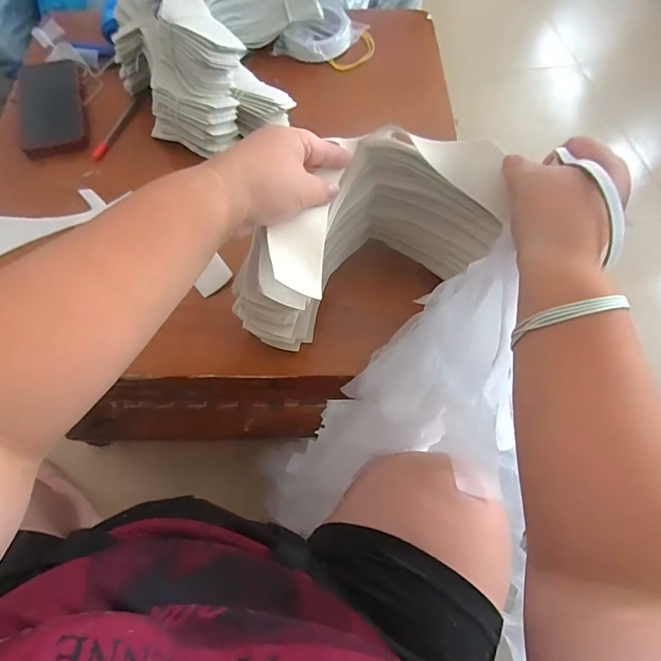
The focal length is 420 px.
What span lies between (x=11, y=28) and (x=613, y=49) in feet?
6.441

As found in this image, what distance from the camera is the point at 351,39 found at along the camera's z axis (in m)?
0.637

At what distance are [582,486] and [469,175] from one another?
264 mm

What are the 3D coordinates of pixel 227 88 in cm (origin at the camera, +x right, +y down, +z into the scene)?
(-12.0, -28.1, 48.9)

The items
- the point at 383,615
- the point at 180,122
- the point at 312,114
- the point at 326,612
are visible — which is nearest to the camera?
the point at 326,612

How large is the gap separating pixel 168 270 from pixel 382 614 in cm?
32.5

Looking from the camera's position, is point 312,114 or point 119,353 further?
point 312,114

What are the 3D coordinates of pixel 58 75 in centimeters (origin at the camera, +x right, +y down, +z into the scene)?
(-37.6, -35.1, 56.7)

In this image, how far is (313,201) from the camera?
0.320m

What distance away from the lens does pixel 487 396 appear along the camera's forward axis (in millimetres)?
399

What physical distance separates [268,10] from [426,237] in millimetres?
414

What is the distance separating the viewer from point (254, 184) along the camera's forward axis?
0.274 metres

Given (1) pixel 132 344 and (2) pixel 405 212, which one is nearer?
(1) pixel 132 344

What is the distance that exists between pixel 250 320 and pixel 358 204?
0.533 feet

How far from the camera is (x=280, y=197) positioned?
0.289 meters

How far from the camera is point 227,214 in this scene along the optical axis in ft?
0.886

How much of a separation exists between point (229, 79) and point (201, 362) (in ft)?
1.069

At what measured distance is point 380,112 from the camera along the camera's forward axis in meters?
0.604

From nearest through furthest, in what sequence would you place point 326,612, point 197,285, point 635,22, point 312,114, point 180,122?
point 326,612, point 197,285, point 180,122, point 312,114, point 635,22

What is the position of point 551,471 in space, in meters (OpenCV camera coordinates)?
(0.140, 0.089, 0.274)

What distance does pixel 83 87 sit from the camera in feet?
1.889

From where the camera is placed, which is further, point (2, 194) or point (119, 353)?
point (2, 194)

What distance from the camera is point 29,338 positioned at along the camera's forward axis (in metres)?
0.199
